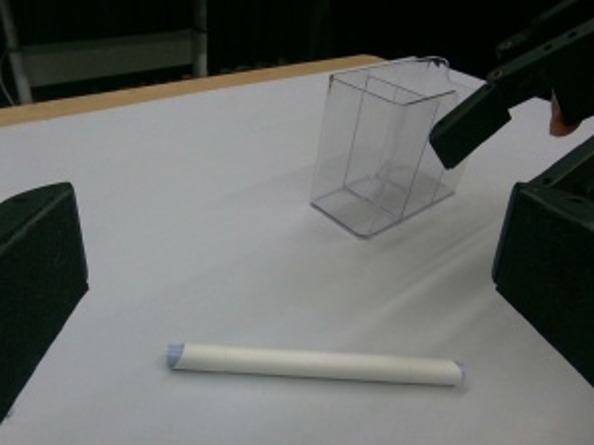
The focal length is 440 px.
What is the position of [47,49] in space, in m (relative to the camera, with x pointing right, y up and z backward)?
(-0.940, 0.655, -1.549)

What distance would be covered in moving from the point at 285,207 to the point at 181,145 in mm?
138

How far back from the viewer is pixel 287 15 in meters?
2.533

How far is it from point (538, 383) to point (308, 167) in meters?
0.245

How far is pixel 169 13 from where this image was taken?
6.340ft

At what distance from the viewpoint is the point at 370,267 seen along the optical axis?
0.992 feet

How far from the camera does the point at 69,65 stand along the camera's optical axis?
64.08 inches

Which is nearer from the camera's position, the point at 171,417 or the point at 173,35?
the point at 171,417

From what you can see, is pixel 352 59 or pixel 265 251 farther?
pixel 352 59

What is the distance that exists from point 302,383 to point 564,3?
0.229 m

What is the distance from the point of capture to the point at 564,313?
7.6 cm

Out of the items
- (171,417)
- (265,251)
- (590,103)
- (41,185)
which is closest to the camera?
(171,417)

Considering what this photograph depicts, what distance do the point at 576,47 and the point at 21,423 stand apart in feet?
0.990

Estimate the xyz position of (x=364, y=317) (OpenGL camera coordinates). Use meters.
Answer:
(0.039, -0.057, -0.264)

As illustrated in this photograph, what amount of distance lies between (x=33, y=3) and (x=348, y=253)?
6.285ft

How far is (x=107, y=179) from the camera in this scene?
13.81 inches

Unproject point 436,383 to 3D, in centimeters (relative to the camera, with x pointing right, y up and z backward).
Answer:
(7.0, -8.2, -22.7)

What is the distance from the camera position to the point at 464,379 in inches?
9.28

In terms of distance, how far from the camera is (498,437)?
0.211 metres

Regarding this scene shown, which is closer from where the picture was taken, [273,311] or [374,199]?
[273,311]

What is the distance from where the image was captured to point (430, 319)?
0.268 metres

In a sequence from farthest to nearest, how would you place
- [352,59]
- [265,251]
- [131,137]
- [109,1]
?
[109,1] > [352,59] > [131,137] > [265,251]

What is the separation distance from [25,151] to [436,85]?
364 mm
